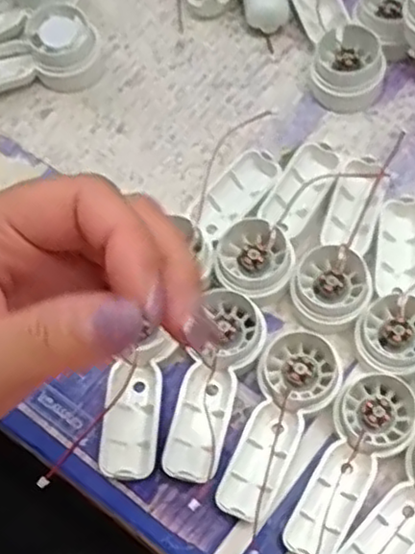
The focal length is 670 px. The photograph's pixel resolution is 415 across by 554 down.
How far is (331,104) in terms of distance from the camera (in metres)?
0.474

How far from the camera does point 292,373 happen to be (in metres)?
0.372

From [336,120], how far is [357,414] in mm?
205

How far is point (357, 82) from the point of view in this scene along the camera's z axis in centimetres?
45.9

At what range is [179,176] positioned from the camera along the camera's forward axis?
0.467 m

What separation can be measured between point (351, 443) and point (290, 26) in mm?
298

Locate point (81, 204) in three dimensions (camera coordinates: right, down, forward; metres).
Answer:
(-0.035, -0.018, 0.203)

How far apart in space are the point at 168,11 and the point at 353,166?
18.3 centimetres

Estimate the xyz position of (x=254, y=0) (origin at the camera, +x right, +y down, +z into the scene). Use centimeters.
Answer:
(3.4, -17.8, 49.9)

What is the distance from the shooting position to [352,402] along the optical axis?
14.34 inches

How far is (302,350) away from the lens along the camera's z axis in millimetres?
387

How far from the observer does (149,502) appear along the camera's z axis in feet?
1.198

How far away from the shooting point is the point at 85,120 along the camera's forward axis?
1.610 feet

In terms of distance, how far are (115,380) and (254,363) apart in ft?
0.259

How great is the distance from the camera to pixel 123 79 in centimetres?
50.1

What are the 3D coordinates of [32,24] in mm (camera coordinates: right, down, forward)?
(-110, -156, 496)

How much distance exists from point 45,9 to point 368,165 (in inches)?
9.15
